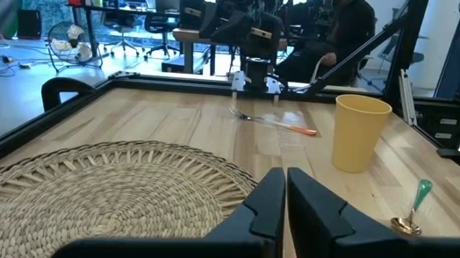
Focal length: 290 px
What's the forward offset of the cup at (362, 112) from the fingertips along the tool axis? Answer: 28.0 cm.
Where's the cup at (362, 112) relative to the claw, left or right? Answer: Right.
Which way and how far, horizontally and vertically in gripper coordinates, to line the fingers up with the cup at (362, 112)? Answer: 12.9 cm to the right and 5.2 cm down.
